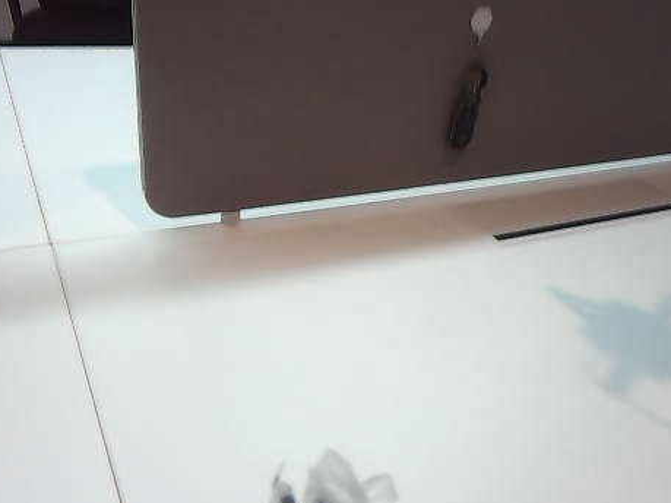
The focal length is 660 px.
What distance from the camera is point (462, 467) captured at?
538 mm

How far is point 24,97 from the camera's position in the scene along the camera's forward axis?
109.2cm

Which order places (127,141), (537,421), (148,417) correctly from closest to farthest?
(148,417), (537,421), (127,141)

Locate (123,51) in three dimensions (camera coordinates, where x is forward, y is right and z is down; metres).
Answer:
(1.353, -0.421, -0.398)

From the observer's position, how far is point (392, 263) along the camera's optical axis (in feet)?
2.594

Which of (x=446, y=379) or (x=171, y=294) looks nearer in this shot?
(x=446, y=379)

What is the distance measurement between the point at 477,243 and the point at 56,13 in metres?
2.491

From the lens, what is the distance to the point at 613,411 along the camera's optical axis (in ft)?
2.010

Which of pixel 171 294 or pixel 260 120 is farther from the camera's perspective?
pixel 260 120

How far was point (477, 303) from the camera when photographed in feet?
2.427

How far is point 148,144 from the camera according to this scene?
0.716 metres

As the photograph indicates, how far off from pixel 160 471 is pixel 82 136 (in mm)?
633

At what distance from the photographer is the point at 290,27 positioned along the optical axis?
71.4cm

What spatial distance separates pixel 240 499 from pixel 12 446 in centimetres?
17.8

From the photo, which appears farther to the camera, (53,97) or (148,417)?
(53,97)

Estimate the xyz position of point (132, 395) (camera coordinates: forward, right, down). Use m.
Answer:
(0.570, -0.171, 0.122)

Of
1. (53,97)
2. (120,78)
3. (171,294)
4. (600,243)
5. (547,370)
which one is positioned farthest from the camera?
(120,78)

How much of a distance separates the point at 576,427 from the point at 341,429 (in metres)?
0.214

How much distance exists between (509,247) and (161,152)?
443 millimetres

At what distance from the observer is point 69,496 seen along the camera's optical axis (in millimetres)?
482

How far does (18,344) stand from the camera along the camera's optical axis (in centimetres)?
60.9

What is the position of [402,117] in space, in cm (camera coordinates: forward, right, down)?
(84.3, 8.6, -17.1)

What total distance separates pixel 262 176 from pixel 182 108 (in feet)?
0.426
